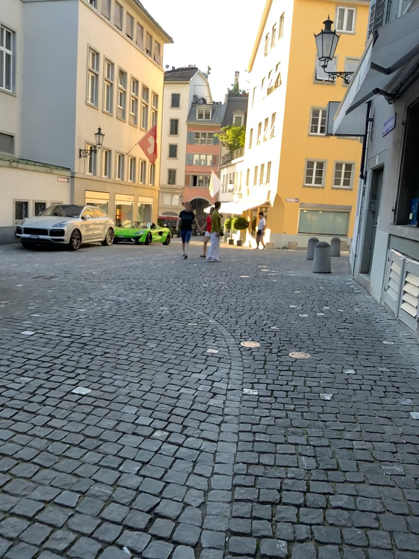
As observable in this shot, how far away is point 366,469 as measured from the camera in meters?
2.31

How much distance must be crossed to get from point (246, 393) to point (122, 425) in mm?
974

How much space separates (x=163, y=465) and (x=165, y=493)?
0.22 metres

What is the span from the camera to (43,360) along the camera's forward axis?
3584 millimetres

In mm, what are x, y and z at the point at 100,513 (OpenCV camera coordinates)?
(-445, 986, 1916)

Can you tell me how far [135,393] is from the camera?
313 centimetres

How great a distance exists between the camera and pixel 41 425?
8.44ft

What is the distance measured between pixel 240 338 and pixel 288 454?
2169mm

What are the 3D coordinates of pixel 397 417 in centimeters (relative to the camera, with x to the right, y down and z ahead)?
(117, 89, 289)

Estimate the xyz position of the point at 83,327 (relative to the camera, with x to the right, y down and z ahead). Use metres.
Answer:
(-1.24, 0.54, 4.61)

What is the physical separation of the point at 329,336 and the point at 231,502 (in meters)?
2.92

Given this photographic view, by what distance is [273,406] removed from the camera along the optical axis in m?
3.06

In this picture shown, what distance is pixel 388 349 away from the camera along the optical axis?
4.30 metres

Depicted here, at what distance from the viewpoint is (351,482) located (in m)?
2.20

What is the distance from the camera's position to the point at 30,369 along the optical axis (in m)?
3.38

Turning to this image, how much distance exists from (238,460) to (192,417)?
0.53m

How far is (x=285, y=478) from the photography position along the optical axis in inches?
88.0
